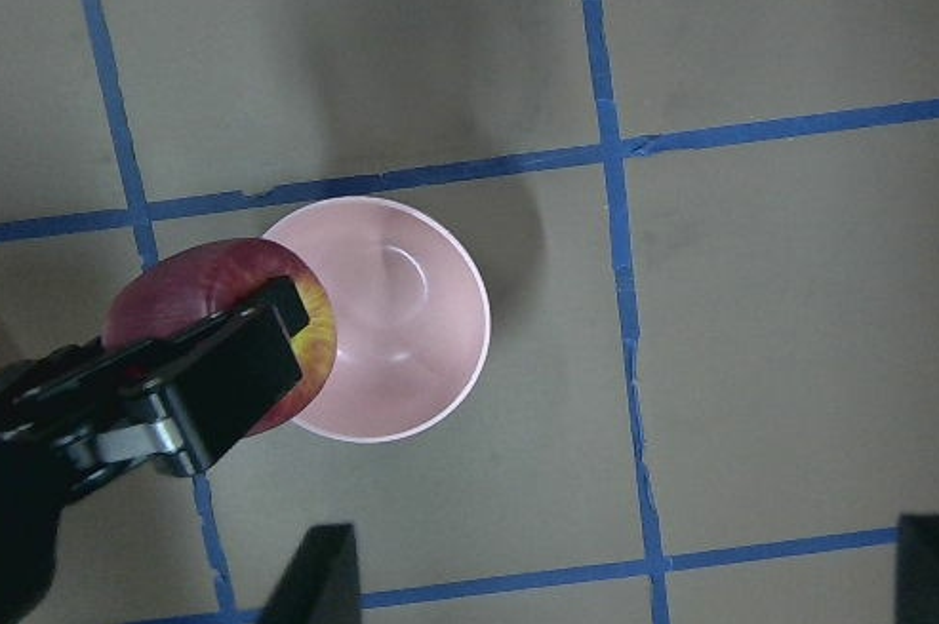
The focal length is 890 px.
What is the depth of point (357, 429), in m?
0.436
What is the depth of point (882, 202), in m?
0.454
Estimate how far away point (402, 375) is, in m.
0.468
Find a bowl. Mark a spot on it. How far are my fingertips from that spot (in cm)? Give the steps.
Where the fingertips would meet: pixel (622, 539), depth ≈ 16.0 cm
Bowl: pixel (406, 286), depth ≈ 46.0 cm
Ahead = object depth − fingertip depth = 46.0 − 16.0 = 30.0 cm
Right of the fingertips ≈ -8.9 cm
Down from the fingertips ≈ -2.4 cm
Straight-line distance = √(ahead² + right² + down²) = √(30.0² + (-8.9)² + (-2.4)²) = 31.4 cm
